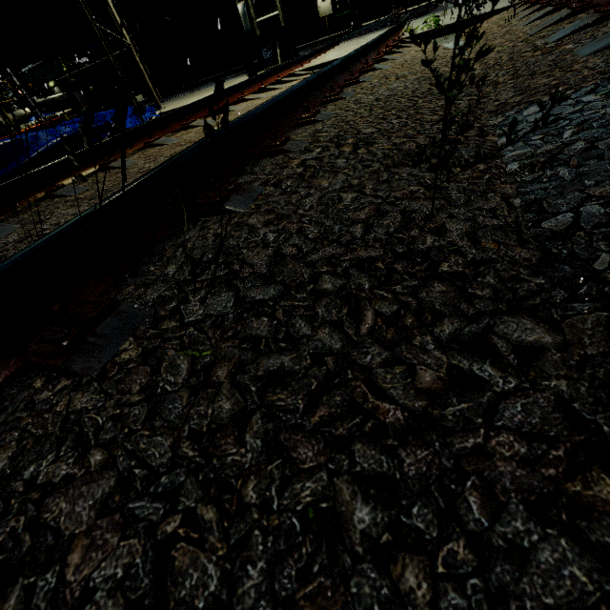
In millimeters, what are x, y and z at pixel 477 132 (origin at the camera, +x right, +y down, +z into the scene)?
(828, -828, 1468)

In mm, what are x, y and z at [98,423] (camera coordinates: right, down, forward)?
(-392, 226, 580)

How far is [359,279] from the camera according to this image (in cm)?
79

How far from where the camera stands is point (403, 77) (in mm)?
2742

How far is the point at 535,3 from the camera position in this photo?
3920 millimetres

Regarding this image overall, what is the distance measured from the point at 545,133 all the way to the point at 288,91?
4.97 feet

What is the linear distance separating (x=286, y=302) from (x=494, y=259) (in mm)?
549

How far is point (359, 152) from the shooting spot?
1.45 meters

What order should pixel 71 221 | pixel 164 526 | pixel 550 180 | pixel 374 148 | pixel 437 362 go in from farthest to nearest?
1. pixel 374 148
2. pixel 550 180
3. pixel 71 221
4. pixel 437 362
5. pixel 164 526

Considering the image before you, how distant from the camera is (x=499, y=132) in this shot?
4.67ft

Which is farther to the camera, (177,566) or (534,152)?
(534,152)

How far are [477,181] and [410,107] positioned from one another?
3.83 feet

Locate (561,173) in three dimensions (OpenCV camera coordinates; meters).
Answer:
(0.86, -0.44, 1.02)

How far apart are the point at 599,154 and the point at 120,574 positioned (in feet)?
5.35

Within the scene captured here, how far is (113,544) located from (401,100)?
8.50ft

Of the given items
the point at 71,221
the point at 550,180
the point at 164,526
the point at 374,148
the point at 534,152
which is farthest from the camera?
the point at 374,148

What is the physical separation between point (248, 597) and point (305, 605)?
0.07 m

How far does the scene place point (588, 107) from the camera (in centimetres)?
130

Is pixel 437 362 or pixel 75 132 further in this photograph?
pixel 75 132

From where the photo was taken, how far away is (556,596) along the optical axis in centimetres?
35

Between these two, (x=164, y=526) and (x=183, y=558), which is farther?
(x=164, y=526)

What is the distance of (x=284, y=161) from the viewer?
1.51m

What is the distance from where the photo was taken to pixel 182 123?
147 inches
